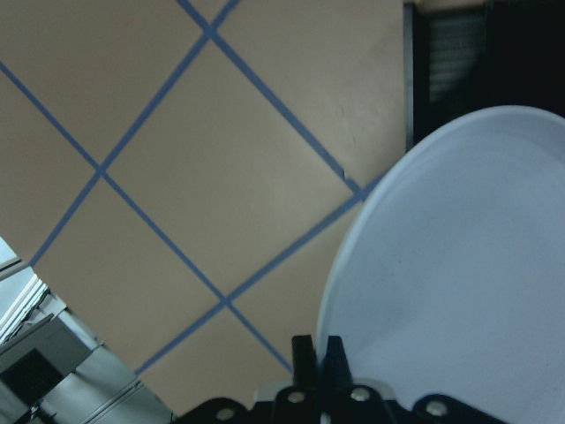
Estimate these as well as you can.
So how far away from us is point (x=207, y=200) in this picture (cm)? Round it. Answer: Its depth is about 49 cm.
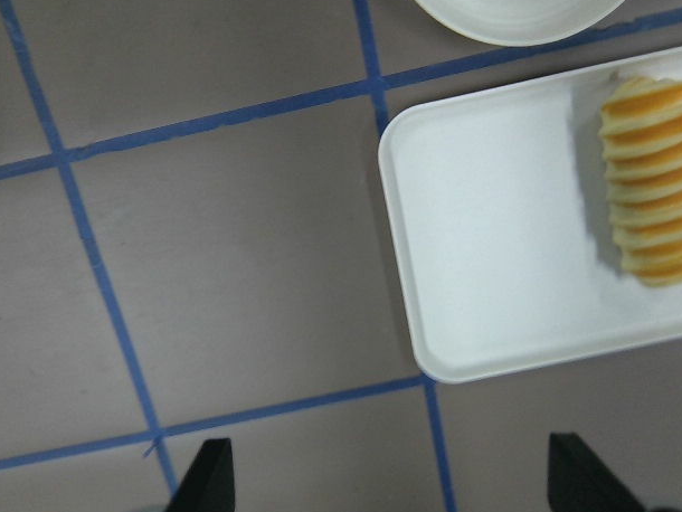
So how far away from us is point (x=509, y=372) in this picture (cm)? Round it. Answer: Its depth is about 43 cm.
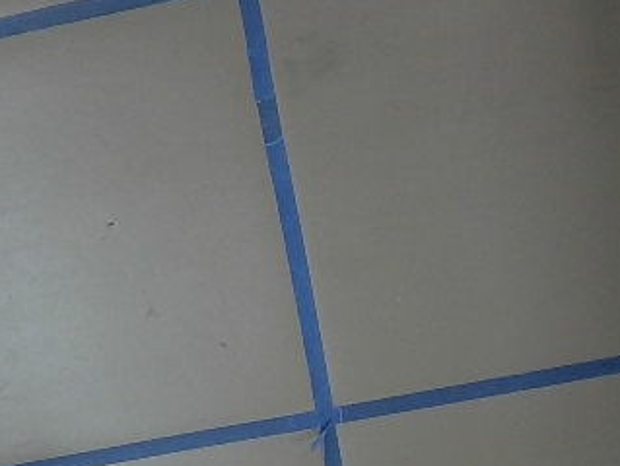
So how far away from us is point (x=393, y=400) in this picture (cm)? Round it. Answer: Its depth is about 50 cm.
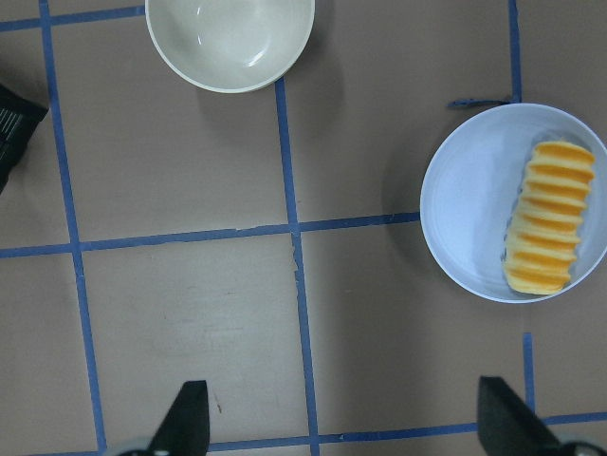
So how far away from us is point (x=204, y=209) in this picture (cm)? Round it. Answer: Its depth is about 48 cm.
